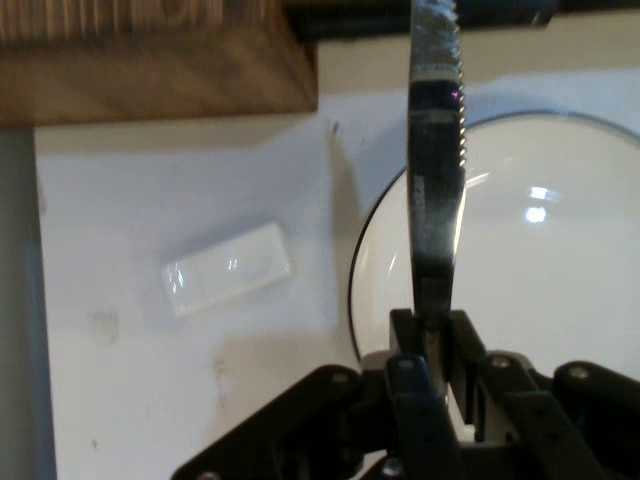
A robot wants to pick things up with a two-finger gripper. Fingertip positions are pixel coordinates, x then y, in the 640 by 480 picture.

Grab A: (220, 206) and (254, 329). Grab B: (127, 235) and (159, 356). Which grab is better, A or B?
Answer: A

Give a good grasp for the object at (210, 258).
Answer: [[215, 226], [247, 313]]

